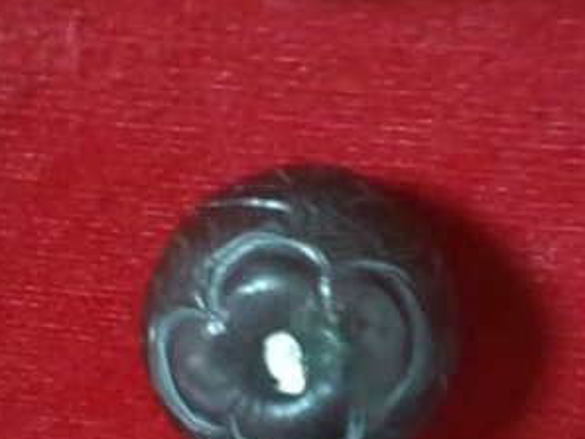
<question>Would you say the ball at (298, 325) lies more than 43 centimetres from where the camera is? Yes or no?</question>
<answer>no</answer>
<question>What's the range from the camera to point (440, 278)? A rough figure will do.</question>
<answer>about 22 centimetres</answer>
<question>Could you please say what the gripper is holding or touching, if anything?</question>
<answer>Nothing that can be seen</answer>
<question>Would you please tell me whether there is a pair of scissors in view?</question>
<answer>No, there isn't</answer>
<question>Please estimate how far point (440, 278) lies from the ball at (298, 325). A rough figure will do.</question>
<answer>about 3 centimetres</answer>
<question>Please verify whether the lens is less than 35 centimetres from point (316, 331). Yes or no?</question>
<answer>yes</answer>
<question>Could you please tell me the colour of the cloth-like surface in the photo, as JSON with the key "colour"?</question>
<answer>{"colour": "red"}</answer>
